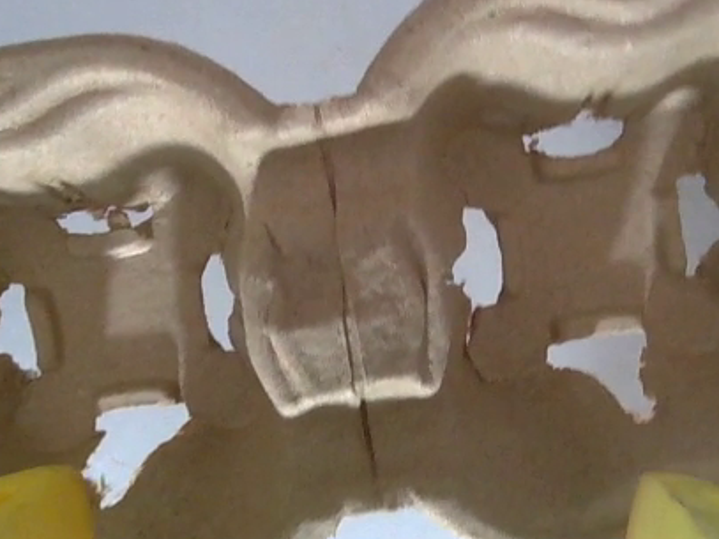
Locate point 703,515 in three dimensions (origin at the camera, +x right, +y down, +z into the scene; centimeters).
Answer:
(3.9, 2.7, 7.8)

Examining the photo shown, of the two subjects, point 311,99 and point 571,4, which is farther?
point 311,99

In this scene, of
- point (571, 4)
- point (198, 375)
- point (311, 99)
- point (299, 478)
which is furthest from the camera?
point (311, 99)

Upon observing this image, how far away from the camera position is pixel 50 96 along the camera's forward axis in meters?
0.11

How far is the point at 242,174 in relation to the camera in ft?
0.40

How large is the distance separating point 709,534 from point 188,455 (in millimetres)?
101

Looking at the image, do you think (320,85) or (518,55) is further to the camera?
(320,85)

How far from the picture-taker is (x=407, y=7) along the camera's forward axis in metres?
0.35

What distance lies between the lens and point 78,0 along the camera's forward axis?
35.4 centimetres

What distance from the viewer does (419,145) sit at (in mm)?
117

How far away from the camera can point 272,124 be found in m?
0.11

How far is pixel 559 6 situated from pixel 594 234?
0.05 m

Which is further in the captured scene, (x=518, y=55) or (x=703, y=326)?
(x=703, y=326)

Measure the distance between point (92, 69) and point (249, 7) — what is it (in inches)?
10.28

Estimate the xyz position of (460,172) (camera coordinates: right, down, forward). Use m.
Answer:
(0.019, -0.019, 0.133)

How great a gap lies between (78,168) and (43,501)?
0.07 metres

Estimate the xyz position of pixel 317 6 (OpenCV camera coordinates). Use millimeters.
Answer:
(-22, -135, 352)

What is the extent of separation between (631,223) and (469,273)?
20.8 cm

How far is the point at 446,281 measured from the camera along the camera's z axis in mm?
116

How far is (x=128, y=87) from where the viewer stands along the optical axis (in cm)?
11.4

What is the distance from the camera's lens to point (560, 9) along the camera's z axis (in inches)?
4.03

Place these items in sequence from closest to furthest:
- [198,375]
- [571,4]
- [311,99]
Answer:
[571,4]
[198,375]
[311,99]

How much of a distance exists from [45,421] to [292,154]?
0.286ft
